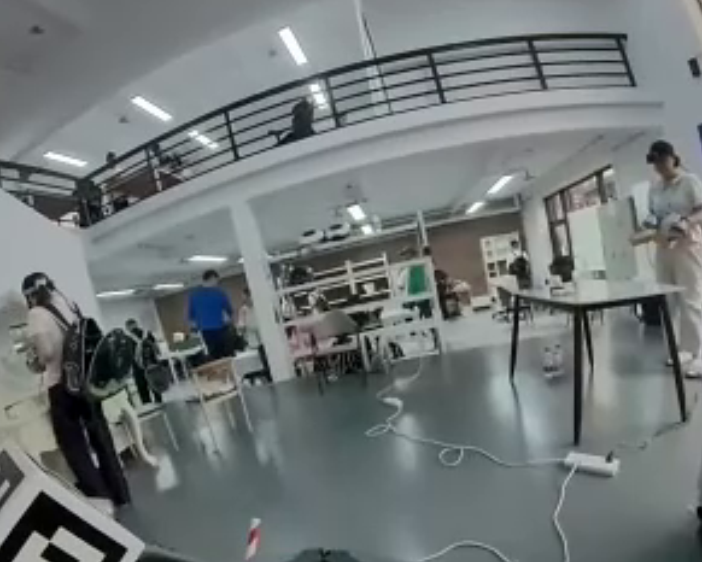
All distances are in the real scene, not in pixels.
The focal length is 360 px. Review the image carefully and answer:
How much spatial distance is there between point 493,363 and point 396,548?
2892 millimetres

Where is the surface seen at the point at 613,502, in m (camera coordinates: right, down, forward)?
(1.109, 0.830, 1.132)

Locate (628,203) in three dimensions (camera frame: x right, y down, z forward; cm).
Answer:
(381.4, -125.1, 458.1)

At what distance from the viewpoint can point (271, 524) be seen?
4.877 ft

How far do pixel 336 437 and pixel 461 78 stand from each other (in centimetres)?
468.5

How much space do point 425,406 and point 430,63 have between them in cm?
422.7

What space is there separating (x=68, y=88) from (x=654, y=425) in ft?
28.697

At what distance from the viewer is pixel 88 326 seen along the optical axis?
1.847 metres

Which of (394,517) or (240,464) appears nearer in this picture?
(394,517)

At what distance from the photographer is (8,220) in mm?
2340

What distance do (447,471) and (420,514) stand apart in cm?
40.0

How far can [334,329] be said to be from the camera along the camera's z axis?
13.469 ft

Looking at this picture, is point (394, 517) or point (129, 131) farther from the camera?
point (129, 131)

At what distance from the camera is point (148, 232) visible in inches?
203.36

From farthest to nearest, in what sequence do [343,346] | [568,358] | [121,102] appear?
[121,102]
[343,346]
[568,358]

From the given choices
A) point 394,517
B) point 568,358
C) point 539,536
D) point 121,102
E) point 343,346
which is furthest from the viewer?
point 121,102

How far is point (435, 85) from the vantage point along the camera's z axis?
480.2cm

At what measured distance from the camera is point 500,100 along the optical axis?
4.229 m

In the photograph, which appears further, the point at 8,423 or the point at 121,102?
the point at 121,102

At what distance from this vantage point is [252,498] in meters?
1.777

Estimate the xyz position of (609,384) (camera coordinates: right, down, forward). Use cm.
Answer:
(200.5, 69.0, 243.1)

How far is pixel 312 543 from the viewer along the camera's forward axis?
1.291 m

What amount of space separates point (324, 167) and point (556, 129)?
286.7 centimetres
